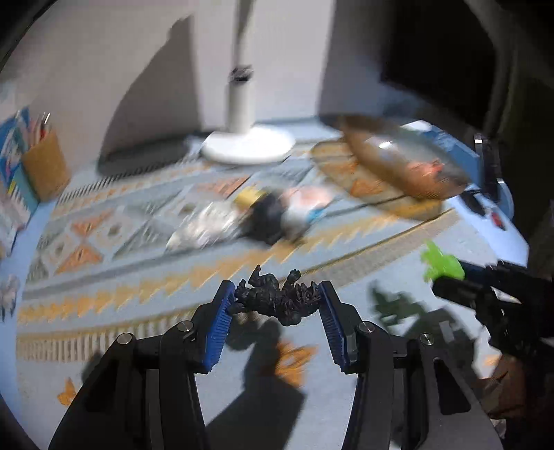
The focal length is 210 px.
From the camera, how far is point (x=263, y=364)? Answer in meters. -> About 0.130 meters
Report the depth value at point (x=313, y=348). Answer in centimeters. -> About 14.0 centimeters
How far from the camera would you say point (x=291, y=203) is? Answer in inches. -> About 8.1 inches
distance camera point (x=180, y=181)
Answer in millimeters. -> About 275 millimeters
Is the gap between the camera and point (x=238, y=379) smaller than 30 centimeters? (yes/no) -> Yes
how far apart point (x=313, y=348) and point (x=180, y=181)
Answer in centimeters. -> About 26.4 centimeters
